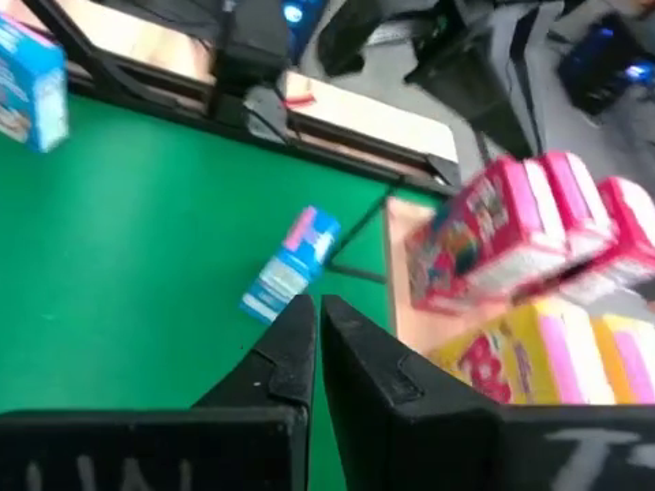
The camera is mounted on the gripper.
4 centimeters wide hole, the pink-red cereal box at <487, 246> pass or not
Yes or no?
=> no
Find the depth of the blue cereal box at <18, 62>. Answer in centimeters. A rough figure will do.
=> 39 centimeters
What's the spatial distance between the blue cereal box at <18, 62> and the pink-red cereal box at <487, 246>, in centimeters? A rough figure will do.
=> 42 centimeters
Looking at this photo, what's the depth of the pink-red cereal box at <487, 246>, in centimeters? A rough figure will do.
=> 30 centimeters
